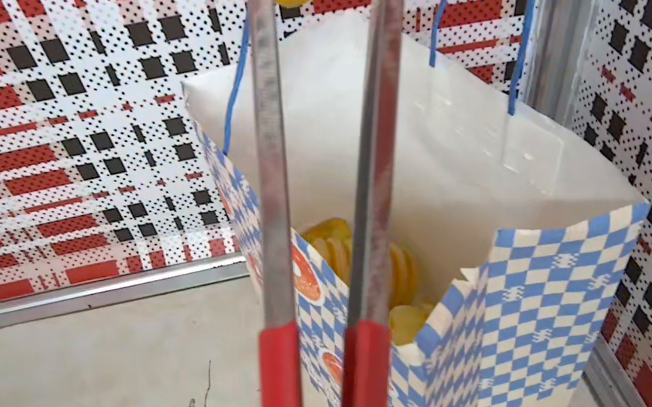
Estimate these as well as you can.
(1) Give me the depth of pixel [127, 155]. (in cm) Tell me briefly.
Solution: From the viewpoint of this photo, pixel [127, 155] is 55.7 centimetres away.
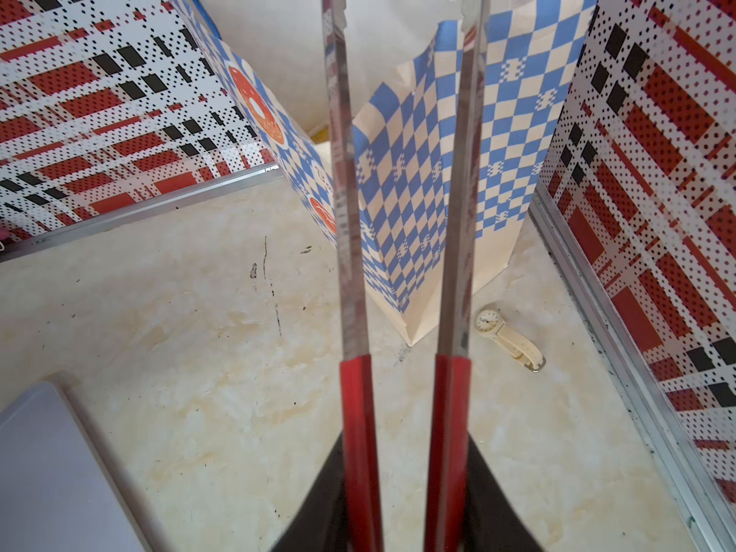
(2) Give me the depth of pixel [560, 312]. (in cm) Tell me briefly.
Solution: From the viewpoint of this photo, pixel [560, 312] is 32.3 centimetres away.
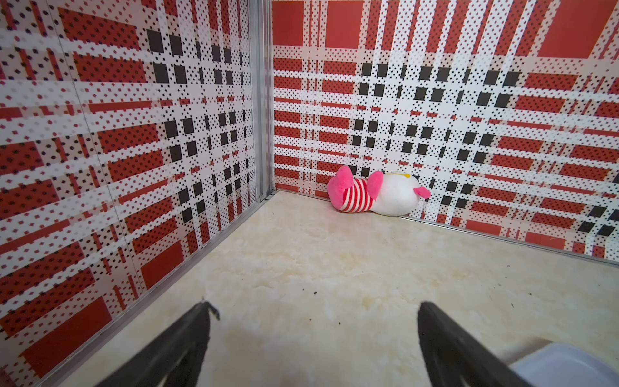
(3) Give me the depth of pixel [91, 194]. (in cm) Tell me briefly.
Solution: From the viewpoint of this photo, pixel [91, 194] is 24.1 centimetres away.
